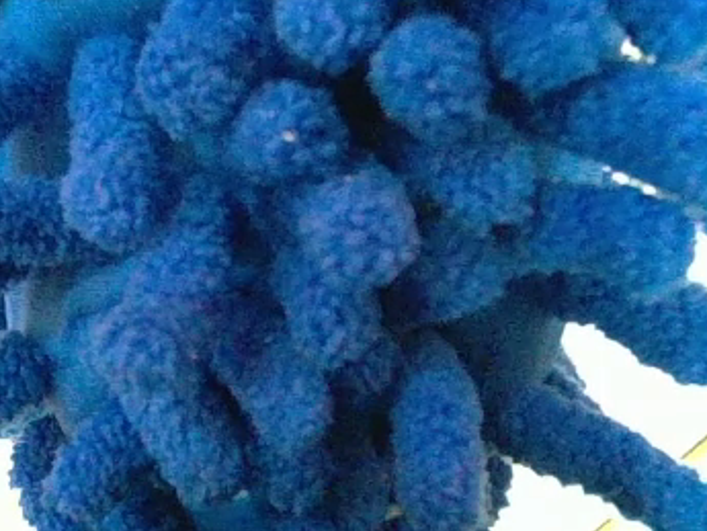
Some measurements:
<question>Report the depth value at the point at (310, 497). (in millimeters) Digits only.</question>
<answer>71</answer>
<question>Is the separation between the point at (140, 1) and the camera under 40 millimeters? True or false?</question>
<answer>False.</answer>
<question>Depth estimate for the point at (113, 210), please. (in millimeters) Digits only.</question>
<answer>63</answer>
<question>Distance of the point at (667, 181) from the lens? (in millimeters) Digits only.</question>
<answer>61</answer>
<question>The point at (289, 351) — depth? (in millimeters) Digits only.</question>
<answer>67</answer>
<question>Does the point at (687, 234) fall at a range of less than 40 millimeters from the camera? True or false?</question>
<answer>False.</answer>
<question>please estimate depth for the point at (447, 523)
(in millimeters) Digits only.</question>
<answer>68</answer>
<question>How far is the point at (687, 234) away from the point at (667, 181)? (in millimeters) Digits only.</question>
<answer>6</answer>
